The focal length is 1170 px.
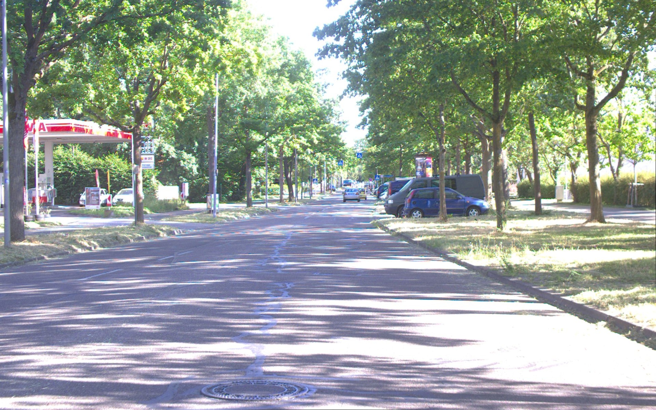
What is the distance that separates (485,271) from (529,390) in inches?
489

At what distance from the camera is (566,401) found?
27.8ft

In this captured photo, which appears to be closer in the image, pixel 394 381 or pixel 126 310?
pixel 394 381

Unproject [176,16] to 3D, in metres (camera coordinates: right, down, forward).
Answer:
(-4.13, -5.07, 32.42)

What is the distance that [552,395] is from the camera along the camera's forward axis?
28.6 feet

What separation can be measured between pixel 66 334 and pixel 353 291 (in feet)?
18.3

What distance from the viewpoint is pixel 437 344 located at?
445 inches

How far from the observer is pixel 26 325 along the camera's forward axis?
43.1 feet

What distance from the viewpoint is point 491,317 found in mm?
13741

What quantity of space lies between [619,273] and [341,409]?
11601 mm

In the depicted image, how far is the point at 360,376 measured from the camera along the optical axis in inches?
366

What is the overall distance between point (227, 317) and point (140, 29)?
2042 cm

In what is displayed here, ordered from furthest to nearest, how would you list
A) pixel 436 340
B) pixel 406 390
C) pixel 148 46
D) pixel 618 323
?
1. pixel 148 46
2. pixel 618 323
3. pixel 436 340
4. pixel 406 390

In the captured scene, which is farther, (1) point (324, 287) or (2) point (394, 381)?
(1) point (324, 287)

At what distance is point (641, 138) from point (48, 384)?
56.3 m

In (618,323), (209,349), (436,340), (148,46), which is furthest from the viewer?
(148,46)

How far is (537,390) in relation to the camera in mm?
8906

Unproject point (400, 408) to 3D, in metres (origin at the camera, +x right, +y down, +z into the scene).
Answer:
(0.51, 1.42, 8.06)

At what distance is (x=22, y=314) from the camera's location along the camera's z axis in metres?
14.9

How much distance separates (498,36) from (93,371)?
22.9 m

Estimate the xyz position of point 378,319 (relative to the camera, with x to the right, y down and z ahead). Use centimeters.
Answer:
(60, 134, 1338)

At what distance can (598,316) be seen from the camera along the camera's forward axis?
13.9m

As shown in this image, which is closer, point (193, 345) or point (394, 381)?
point (394, 381)
